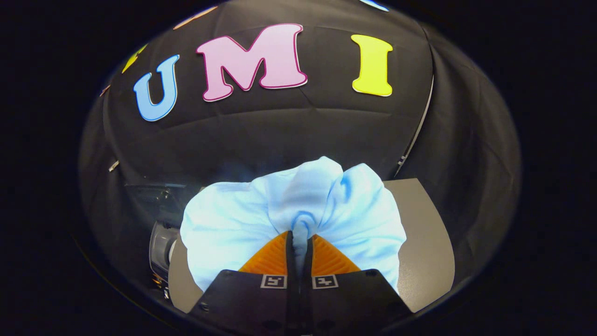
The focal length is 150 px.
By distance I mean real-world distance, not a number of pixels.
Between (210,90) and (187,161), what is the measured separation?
14.51 inches

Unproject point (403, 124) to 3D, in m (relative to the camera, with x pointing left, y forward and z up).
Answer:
(-0.396, 0.476, 0.223)

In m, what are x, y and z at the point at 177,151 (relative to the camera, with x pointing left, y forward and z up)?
(0.537, 0.487, 0.113)

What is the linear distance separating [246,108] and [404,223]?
507 mm

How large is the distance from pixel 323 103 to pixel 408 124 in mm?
365

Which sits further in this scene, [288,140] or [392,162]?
[392,162]

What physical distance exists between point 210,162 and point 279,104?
0.383m

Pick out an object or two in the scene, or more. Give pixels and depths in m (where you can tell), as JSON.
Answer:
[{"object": "grey tabletop", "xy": [419, 242], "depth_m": 0.121}, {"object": "pale blue garment", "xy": [233, 224]}, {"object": "washing machine", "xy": [161, 247]}, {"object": "dark raised panel", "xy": [149, 196]}, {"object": "thin pale pole", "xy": [424, 115], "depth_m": 0.442}]

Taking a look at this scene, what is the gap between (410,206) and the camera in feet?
0.509

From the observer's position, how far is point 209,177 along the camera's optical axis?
23.77 inches

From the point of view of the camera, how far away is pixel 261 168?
1.934 feet

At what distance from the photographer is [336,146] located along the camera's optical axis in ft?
1.763

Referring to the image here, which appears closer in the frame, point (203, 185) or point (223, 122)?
point (223, 122)

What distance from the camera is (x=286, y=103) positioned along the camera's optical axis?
0.419m

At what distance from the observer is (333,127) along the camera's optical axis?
0.485m

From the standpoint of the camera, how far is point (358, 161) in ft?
1.939

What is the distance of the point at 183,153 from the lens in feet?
1.641

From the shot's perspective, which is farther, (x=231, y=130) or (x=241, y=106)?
(x=231, y=130)
